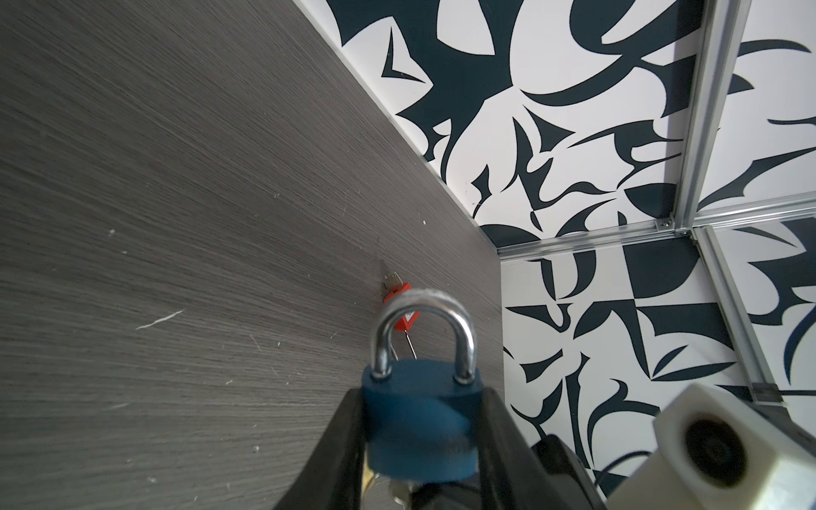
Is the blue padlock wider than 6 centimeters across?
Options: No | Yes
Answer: No
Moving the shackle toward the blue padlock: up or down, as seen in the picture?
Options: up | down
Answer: down
